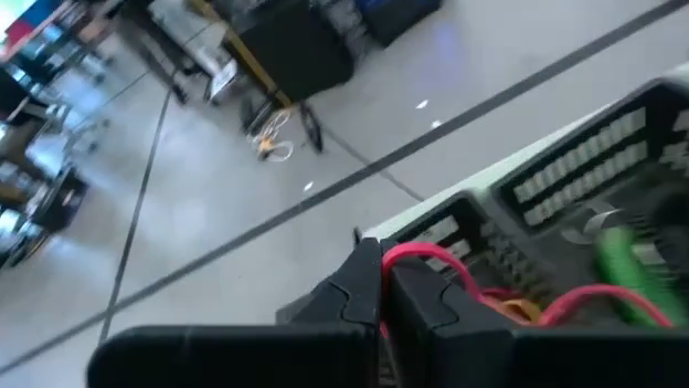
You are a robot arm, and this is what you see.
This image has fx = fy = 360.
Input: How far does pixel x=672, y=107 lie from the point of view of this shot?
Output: About 18.4 centimeters.
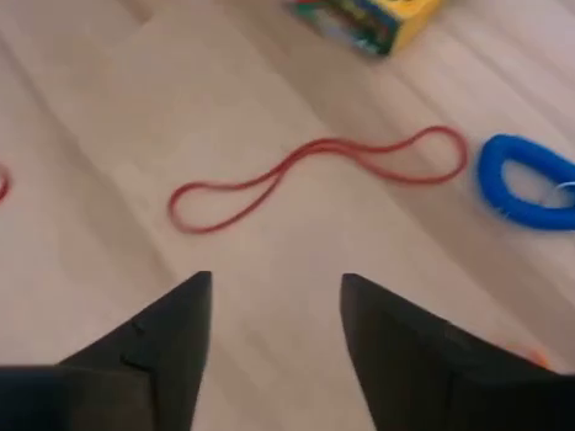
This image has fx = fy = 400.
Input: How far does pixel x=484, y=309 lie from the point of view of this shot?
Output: About 19.5 centimeters.
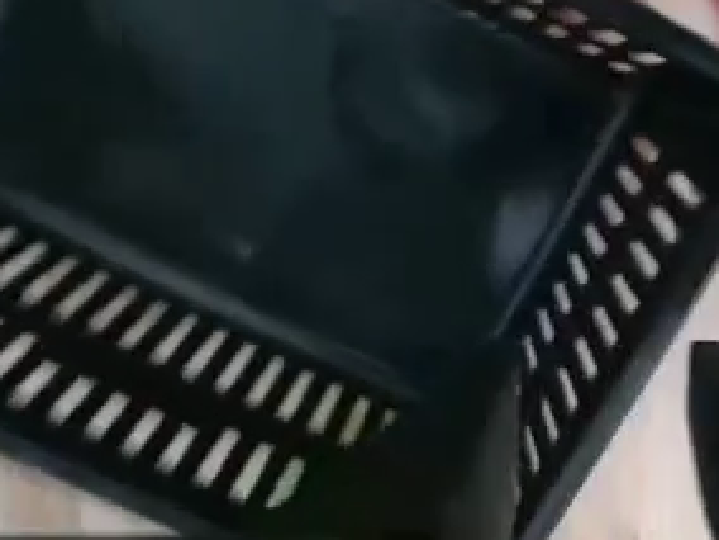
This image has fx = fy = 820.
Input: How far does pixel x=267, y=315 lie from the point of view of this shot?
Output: About 18.9 centimeters.
